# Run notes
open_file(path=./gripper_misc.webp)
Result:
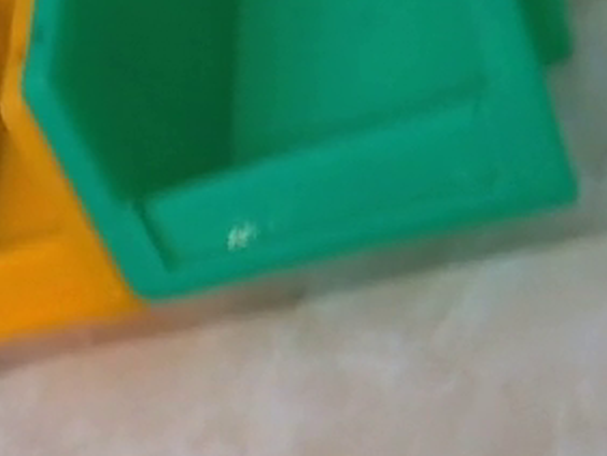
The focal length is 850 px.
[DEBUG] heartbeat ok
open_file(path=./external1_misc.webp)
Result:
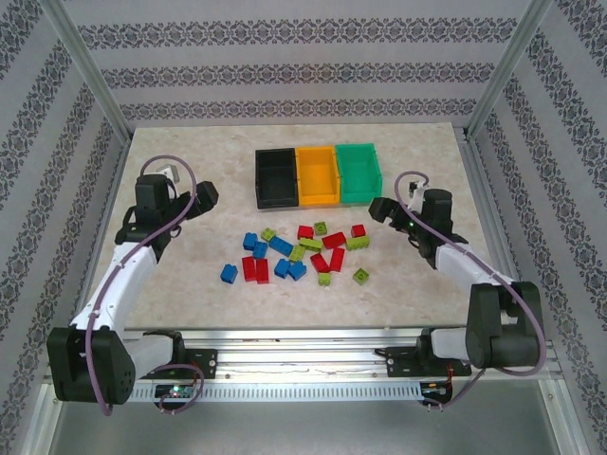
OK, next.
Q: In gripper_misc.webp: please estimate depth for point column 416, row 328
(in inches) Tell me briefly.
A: Looks like 8.7 inches.
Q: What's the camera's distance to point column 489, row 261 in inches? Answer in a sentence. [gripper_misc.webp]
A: I'd estimate 8.5 inches.
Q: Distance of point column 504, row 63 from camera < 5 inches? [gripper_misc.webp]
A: no
